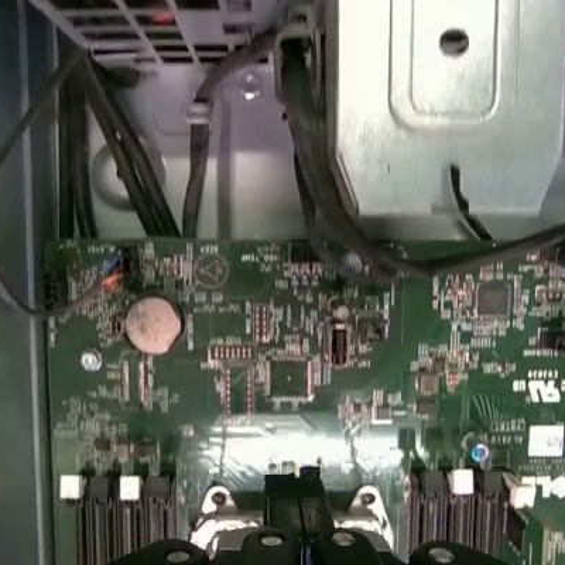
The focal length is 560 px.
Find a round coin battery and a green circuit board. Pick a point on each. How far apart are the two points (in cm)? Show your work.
Round coin battery: pixel (154, 324), depth ≈ 19.8 cm
Green circuit board: pixel (280, 345), depth ≈ 20.5 cm
Difference in the image plane ≈ 4.5 cm
Depth difference = 20.5 − 19.8 = 0.7 cm
Straight-line distance = √(difference in the image plane² + depth difference²) = √(4.5² + 0.7²) = 4.6 cm
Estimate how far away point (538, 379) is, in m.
0.206
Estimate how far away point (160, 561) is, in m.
0.099
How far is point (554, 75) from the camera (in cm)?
11.6
